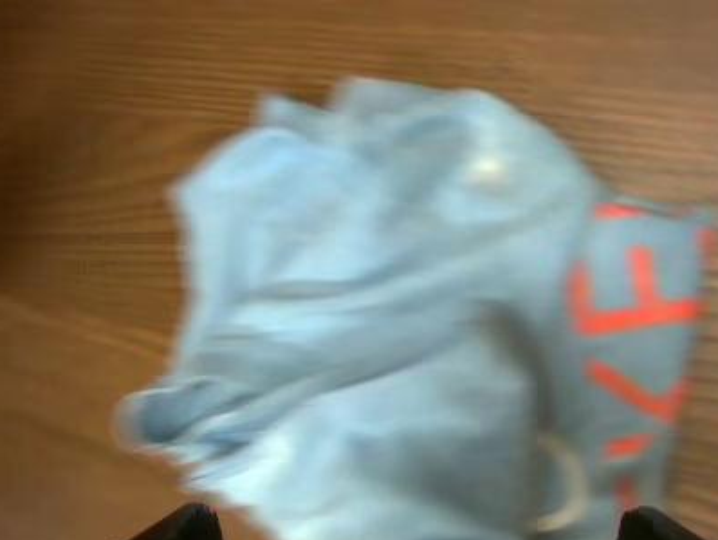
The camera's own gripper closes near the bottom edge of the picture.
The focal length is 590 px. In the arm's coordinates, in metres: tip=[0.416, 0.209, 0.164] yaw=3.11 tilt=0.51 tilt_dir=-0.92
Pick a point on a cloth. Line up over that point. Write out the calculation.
Cloth: at (412, 250)
Where the gripper would land: (539, 399)
Offset right in the picture ≈ -0.054 m
Offset up in the picture ≈ 0.059 m
Picture right, in the arm's axes = (cos(yaw), sin(yaw)) = (cos(3.11), sin(3.11)) = (-1.000, 0.032)
Picture up, in the arm's axes = (-sin(yaw), cos(yaw)) = (-0.032, -1.000)
Move = offset right * picture right + offset up * picture up = -0.054 * (-1.000, 0.032) + 0.059 * (-0.032, -1.000) = (0.052, -0.061) m
Target = tip + move = (0.416, 0.209) + (0.052, -0.061) = (0.468, 0.148) m
Distance to move = sqrt(0.052^2 + (-0.061)^2) = 0.080 m
Lined up already (within 0.02 m)? 0.080 >= 0.02, so no
